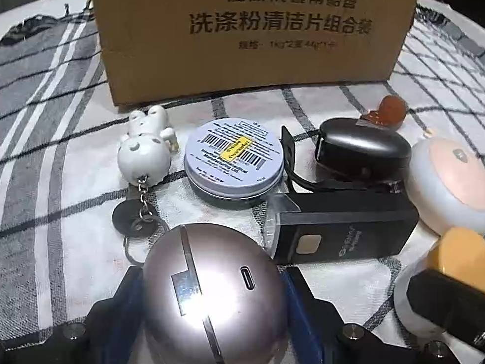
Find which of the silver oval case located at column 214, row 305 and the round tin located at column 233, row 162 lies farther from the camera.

round tin

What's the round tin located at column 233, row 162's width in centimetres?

4.7

